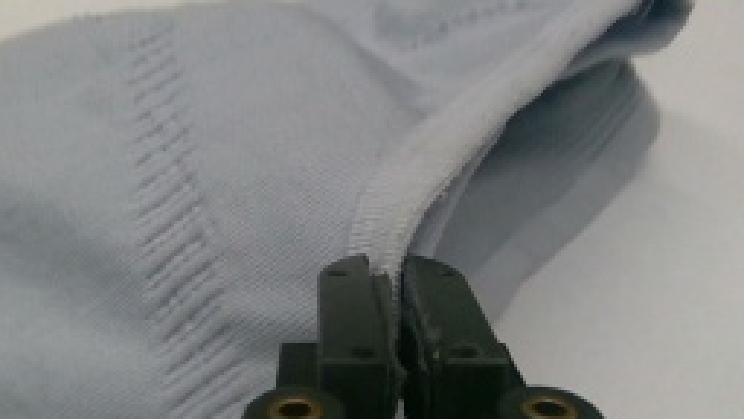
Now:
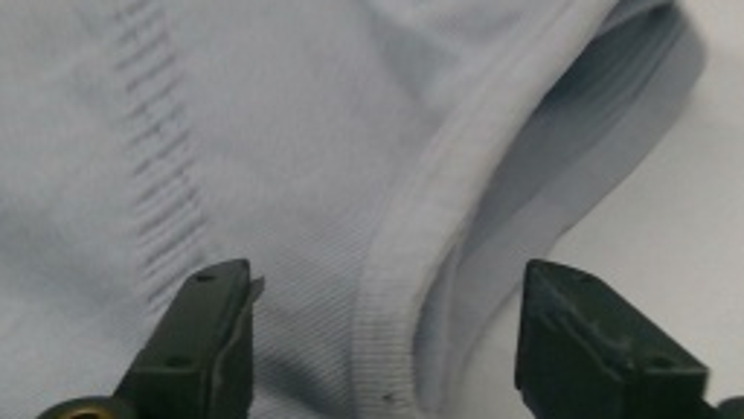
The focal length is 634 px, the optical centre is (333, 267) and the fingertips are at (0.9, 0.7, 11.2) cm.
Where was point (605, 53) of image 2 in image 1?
[571, 115]
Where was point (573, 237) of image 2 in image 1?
[534, 283]
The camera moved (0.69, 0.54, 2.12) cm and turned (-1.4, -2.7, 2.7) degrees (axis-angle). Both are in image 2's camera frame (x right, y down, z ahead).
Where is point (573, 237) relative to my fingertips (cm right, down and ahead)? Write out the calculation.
Same point in image 1: (534, 283)
Lens distortion: small, but the parallax is too slight for a reliable depth
Depth by eye ≈ 18.6 cm
Right of the camera = (x - centre x) × depth / focal length = (573 - 333) × 18.6 / 634 = 7.0 cm
Down from the camera = (y - centre y) × depth / focal length = (237 - 267) × 18.6 / 634 = -0.9 cm
Offset = (right, down, depth) - fingertips = (7.0, -0.9, 18.6) - (0.9, 0.7, 11.2) = (6.1, -1.6, 7.4) cm
If I closed now, would that point be between the fingertips? no
